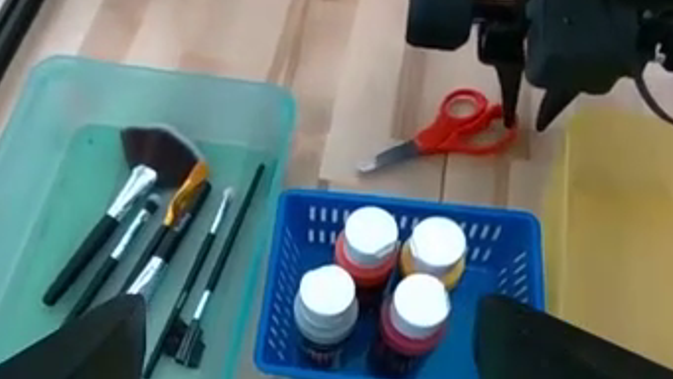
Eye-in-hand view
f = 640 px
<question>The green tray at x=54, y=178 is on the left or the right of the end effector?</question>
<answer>left</answer>
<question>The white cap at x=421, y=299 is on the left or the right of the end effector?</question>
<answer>right</answer>
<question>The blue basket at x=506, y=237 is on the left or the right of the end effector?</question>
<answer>right</answer>
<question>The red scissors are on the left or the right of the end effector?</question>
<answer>right</answer>
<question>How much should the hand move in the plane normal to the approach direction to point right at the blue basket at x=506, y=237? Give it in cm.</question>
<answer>right: 14.2 / down: 9.4</answer>
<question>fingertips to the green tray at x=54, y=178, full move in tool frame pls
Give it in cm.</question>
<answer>left: 16.0 / down: 8.6 / forward: 35.8</answer>
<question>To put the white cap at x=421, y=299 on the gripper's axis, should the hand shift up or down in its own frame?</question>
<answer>down</answer>
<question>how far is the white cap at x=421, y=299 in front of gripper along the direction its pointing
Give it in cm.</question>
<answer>17.9</answer>
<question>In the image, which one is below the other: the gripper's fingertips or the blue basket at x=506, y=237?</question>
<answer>the gripper's fingertips</answer>
